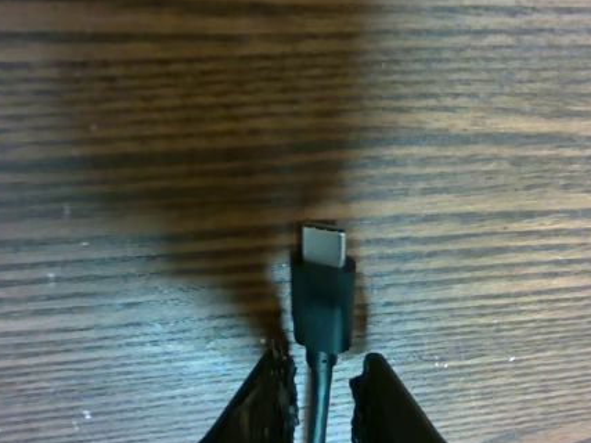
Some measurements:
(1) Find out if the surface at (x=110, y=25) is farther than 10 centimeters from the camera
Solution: no
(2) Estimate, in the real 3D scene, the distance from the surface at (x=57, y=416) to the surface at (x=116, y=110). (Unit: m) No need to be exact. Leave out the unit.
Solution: 0.07
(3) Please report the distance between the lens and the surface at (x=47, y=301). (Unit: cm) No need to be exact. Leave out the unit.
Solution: 9
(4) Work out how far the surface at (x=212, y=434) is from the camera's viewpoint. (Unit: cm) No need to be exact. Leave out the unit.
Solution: 6
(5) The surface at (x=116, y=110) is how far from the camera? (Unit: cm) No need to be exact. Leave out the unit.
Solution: 7
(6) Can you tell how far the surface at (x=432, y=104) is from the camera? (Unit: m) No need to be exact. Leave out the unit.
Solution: 0.08
